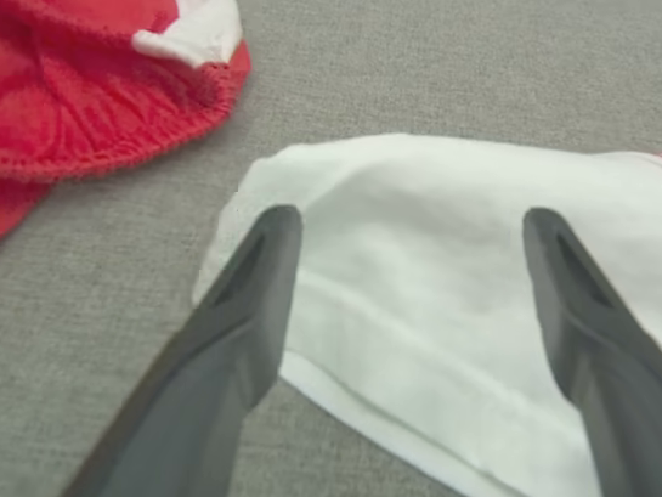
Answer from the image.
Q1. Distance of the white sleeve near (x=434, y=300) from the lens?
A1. I'd estimate 13.5 cm.

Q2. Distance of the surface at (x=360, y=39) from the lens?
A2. I'd estimate 24.4 cm.

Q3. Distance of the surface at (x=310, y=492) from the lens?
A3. I'd estimate 12.9 cm.

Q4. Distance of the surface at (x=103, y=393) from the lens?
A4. I'd estimate 14.2 cm.

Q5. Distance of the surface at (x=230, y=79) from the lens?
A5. I'd estimate 19.0 cm.

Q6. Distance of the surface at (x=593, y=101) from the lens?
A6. I'd estimate 21.8 cm.

